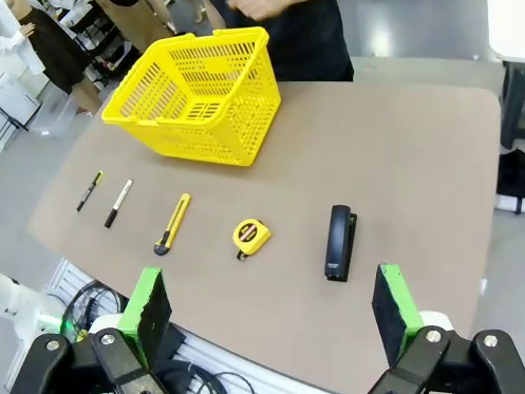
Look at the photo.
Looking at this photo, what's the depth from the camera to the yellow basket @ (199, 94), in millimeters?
approximately 995 mm
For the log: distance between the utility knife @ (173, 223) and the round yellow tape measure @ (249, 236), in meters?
approximately 0.195 m
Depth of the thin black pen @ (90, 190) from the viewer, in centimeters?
approximately 98.7 cm
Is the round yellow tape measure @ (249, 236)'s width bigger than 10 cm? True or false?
false
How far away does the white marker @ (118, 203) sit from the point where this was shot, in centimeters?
approximately 89.9 cm
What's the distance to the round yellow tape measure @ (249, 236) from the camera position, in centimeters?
approximately 67.6 cm
